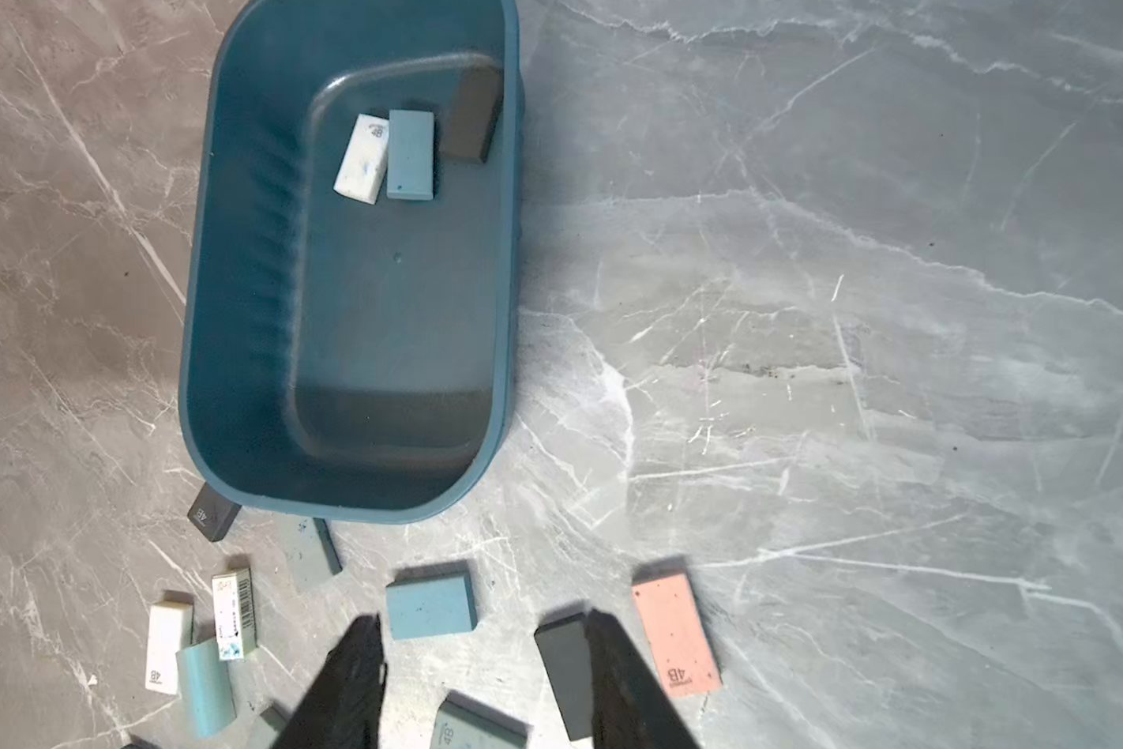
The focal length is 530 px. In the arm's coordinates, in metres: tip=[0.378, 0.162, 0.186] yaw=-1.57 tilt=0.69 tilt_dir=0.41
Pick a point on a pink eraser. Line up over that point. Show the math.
Pink eraser: pixel (662, 598)
Where the gripper would land: (598, 512)
Offset right in the picture ≈ 0.028 m
Offset up in the picture ≈ -0.032 m
Picture right, in the arm's axes = (cos(yaw), sin(yaw)) = (cos(-1.57), sin(-1.57)) = (0.001, -1.000)
Picture up, in the arm's axes = (-sin(yaw), cos(yaw)) = (1.000, 0.001)
Move = offset right × picture right + offset up × picture up = 0.028 × (0.001, -1.000) + (-0.032) × (1.000, 0.001) = (-0.032, -0.028) m
Target = tip + move = (0.378, 0.162) + (-0.032, -0.028) = (0.346, 0.134) m
Length of the move = √((-0.032)² + (-0.028)²) = 0.043 m
Already lined up (within 0.02 m)? 0.043 ≥ 0.02, so no
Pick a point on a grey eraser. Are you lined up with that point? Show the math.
Grey eraser: pixel (557, 637)
Where the gripper would land: (598, 512)
Offset right in the picture ≈ -0.019 m
Offset up in the picture ≈ -0.053 m
Picture right, in the arm's axes = (cos(yaw), sin(yaw)) = (cos(-1.57), sin(-1.57)) = (0.001, -1.000)
Picture up, in the arm's axes = (-sin(yaw), cos(yaw)) = (1.000, 0.001)
Move = offset right × picture right + offset up × picture up = -0.019 × (0.001, -1.000) + (-0.053) × (1.000, 0.001) = (-0.053, 0.019) m
Target = tip + move = (0.378, 0.162) + (-0.053, 0.019) = (0.325, 0.181) m
Length of the move = √((-0.053)² + 0.019²) = 0.056 m
Lined up (within 0.02 m)? 0.056 ≥ 0.02, so no
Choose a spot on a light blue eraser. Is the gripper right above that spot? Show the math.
Light blue eraser: pixel (199, 667)
Where the gripper would land: (598, 512)
Offset right in the picture ≈ -0.222 m
Offset up in the picture ≈ -0.088 m
Picture right, in the arm's axes = (cos(yaw), sin(yaw)) = (cos(-1.57), sin(-1.57)) = (0.001, -1.000)
Picture up, in the arm's axes = (-sin(yaw), cos(yaw)) = (1.000, 0.001)
Move = offset right × picture right + offset up × picture up = -0.222 × (0.001, -1.000) + (-0.088) × (1.000, 0.001) = (-0.088, 0.222) m
Target = tip + move = (0.378, 0.162) + (-0.088, 0.222) = (0.290, 0.384) m
Length of the move = √((-0.088)² + 0.222²) = 0.239 m
Lined up (within 0.02 m)? 0.239 ≥ 0.02, so no
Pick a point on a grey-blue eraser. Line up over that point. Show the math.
Grey-blue eraser: pixel (410, 144)
Where the gripper would land: (598, 512)
Offset right in the picture ≈ -0.096 m
Offset up in the picture ≈ 0.181 m
Picture right, in the arm's axes = (cos(yaw), sin(yaw)) = (cos(-1.57), sin(-1.57)) = (0.001, -1.000)
Picture up, in the arm's axes = (-sin(yaw), cos(yaw)) = (1.000, 0.001)
Move = offset right × picture right + offset up × picture up = -0.096 × (0.001, -1.000) + 0.181 × (1.000, 0.001) = (0.181, 0.096) m
Target = tip + move = (0.378, 0.162) + (0.181, 0.096) = (0.559, 0.258) m
Length of the move = √(0.181² + 0.096²) = 0.205 m
Already lined up (within 0.02 m)? 0.205 ≥ 0.02, so no
